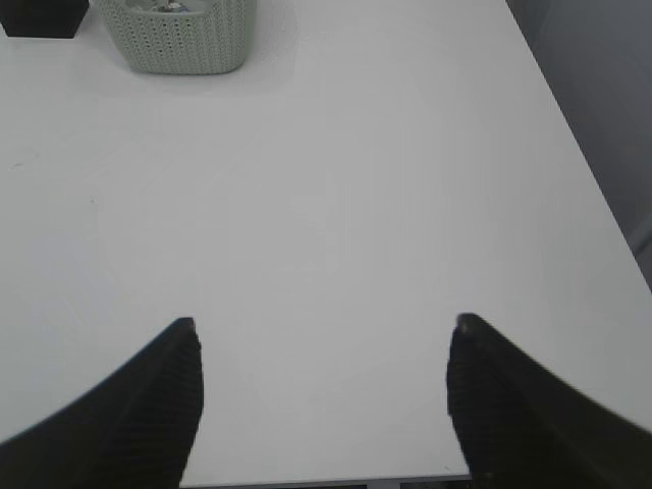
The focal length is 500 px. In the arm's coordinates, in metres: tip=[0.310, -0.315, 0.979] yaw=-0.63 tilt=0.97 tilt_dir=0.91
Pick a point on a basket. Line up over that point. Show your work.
Basket: at (205, 40)
Spot straight below the gripper: (300, 451)
Offset right in the picture ≈ -0.094 m
Offset up in the picture ≈ 0.360 m
Picture right, in the arm's axes = (cos(yaw), sin(yaw)) = (cos(-0.63), sin(-0.63)) = (0.808, -0.589)
Picture up, in the arm's axes = (-sin(yaw), cos(yaw)) = (0.589, 0.808)
Move = offset right * picture right + offset up * picture up = -0.094 * (0.808, -0.589) + 0.360 * (0.589, 0.808) = (0.136, 0.346) m
Target = tip + move = (0.310, -0.315) + (0.136, 0.346) = (0.446, 0.031) m
Length of the move = sqrt(0.136^2 + 0.346^2) = 0.372 m
Lined up before the move (within 0.02 m)? 0.372 >= 0.02, so no
